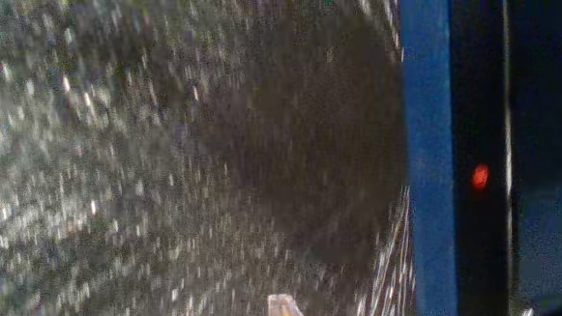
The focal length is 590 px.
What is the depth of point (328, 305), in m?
0.293
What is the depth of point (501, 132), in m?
0.352
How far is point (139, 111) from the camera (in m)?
0.233
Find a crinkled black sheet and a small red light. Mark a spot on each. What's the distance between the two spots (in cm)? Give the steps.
Crinkled black sheet: pixel (193, 158), depth: about 24.7 cm
Small red light: pixel (480, 176), depth: about 36.5 cm
Offset in the image plane: about 15.6 cm
Depth offset = 36.5 - 24.7 = 11.8 cm
Straight-line distance = sqrt(offset in the image plane^2 + depth offset^2) = sqrt(15.6^2 + 11.8^2) = 19.6 cm
